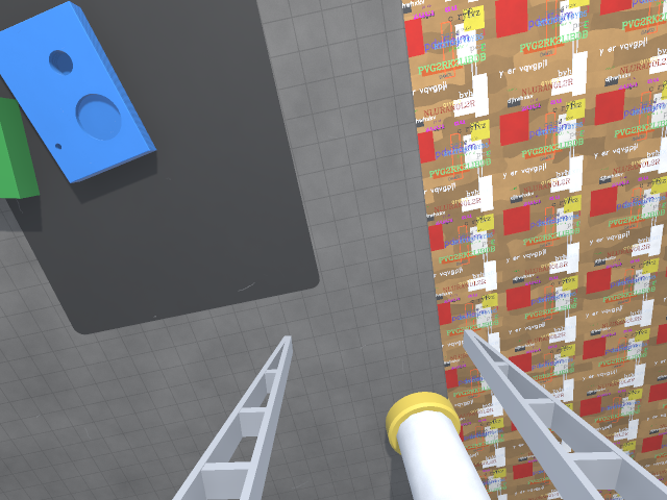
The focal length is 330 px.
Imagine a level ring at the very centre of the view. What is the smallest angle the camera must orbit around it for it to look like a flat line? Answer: 71 deg.
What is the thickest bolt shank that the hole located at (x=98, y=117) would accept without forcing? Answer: 3.7 centimetres.
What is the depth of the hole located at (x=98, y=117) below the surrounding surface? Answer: 0.4 centimetres.
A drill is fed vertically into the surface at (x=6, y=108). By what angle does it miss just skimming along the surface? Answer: 0 deg.
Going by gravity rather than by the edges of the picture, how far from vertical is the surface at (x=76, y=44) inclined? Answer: 90 deg.
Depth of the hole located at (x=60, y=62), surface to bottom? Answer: 0.9 centimetres.
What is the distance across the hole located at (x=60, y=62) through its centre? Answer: 1.8 centimetres.
